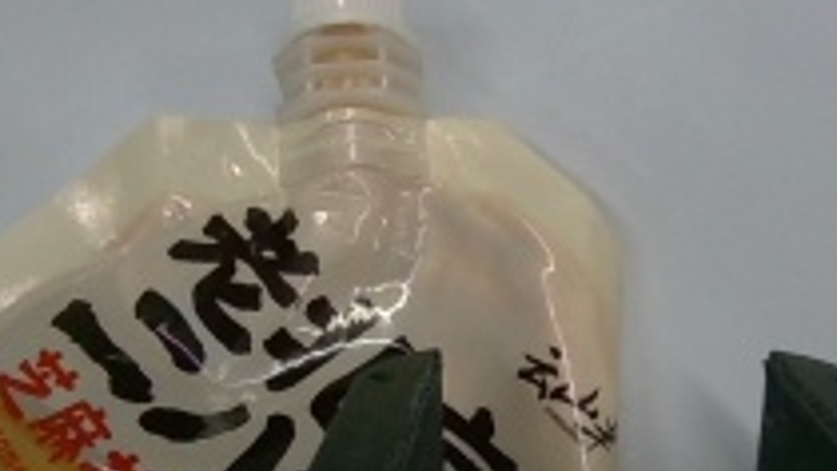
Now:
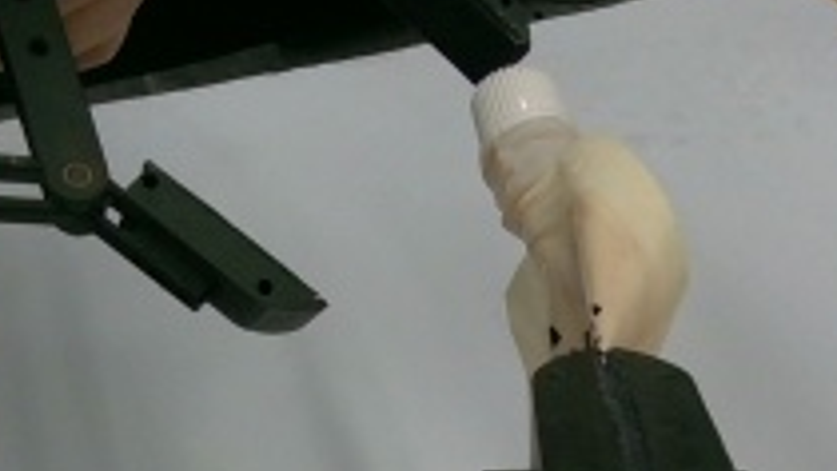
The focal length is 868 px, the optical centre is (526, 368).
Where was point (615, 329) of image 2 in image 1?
moved
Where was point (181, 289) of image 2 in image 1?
moved
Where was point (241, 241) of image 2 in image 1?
moved
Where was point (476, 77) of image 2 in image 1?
moved
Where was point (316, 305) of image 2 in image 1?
moved
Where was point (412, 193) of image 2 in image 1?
out of view
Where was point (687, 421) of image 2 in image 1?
on the gripper
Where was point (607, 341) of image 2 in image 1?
moved
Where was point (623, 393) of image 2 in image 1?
on the gripper
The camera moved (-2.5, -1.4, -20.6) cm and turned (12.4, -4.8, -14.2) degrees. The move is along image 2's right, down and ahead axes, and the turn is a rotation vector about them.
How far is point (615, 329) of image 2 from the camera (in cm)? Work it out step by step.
In image 1: it moved, so can't triangulate
Depth ≈ 11.0 cm
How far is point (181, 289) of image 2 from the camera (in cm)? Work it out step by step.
In image 1: it moved, so can't triangulate
Depth ≈ 16.3 cm
